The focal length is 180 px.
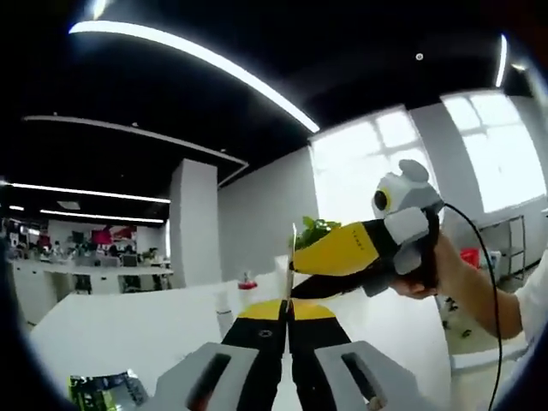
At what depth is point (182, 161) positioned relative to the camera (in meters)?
2.63

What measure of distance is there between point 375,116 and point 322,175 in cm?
127.4

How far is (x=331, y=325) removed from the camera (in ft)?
0.24

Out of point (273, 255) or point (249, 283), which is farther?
point (273, 255)

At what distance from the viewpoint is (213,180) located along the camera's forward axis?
9.883ft

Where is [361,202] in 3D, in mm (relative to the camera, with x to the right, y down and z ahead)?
(1043, -176, 2232)

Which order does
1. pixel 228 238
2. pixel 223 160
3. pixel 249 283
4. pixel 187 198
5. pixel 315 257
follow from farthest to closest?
1. pixel 228 238
2. pixel 223 160
3. pixel 187 198
4. pixel 249 283
5. pixel 315 257

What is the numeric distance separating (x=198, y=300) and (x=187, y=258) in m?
2.04

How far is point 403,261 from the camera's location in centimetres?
10.6

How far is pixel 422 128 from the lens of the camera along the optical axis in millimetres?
1731

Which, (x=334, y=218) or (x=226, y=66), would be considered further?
(x=334, y=218)

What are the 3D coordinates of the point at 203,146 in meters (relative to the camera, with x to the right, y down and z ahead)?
(-1.224, -1.067, 2.475)

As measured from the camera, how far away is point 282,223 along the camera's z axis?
290.4cm

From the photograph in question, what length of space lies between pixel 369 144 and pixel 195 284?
3280 mm

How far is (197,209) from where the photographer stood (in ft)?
8.81

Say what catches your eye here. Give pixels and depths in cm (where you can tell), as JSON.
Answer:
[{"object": "card", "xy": [294, 244]}, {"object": "white table", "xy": [111, 334]}, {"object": "red cap", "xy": [247, 284], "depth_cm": 38.5}, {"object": "dark green packet", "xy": [103, 390]}]

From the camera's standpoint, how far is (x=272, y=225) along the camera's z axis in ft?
9.87

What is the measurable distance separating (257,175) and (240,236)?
1.21 meters
